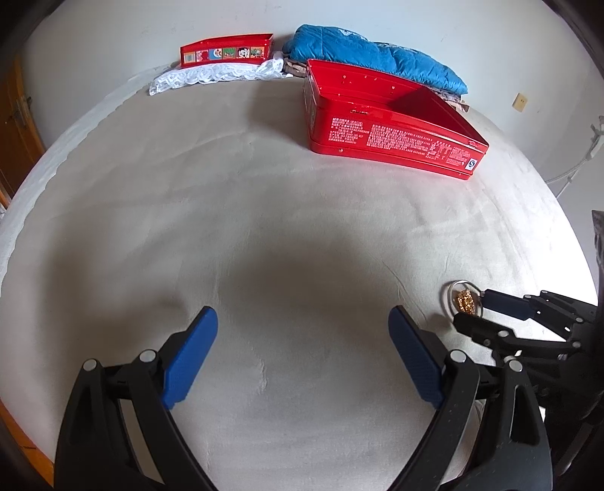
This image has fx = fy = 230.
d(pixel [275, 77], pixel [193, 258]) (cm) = 44
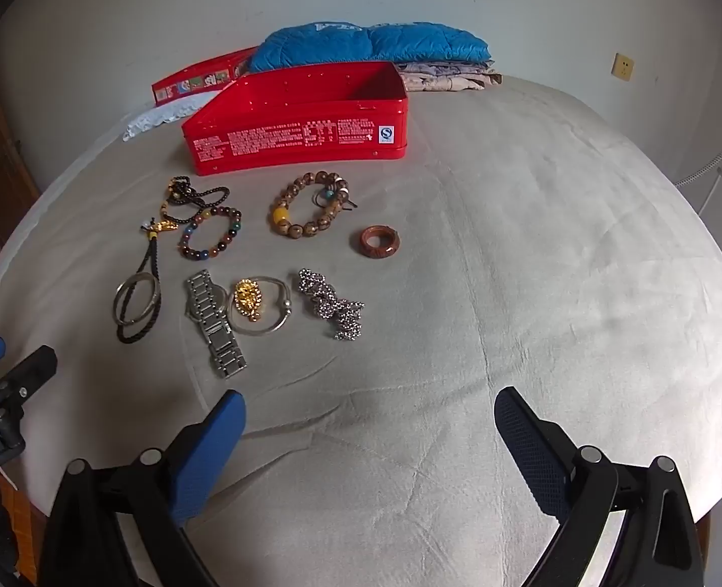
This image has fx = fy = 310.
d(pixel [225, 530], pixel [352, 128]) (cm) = 34
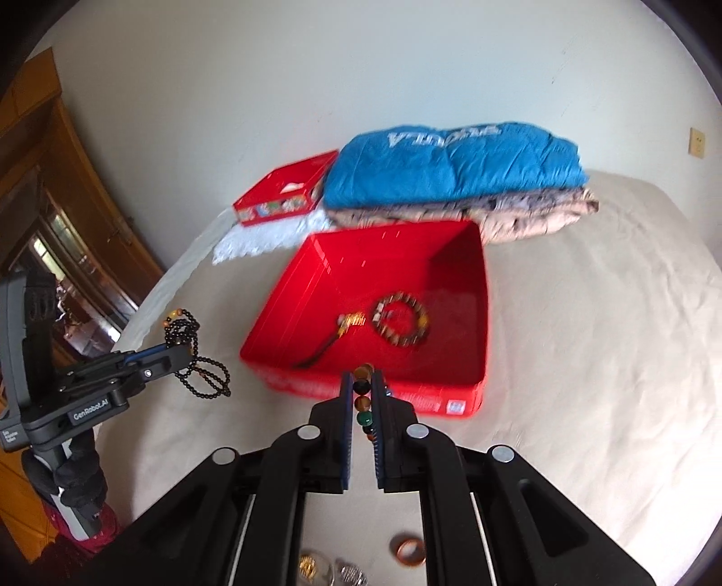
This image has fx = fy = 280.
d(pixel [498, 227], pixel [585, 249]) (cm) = 15
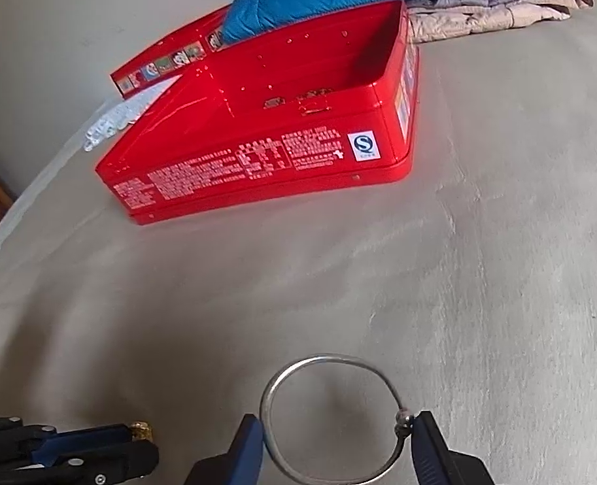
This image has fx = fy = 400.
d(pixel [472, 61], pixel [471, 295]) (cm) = 28
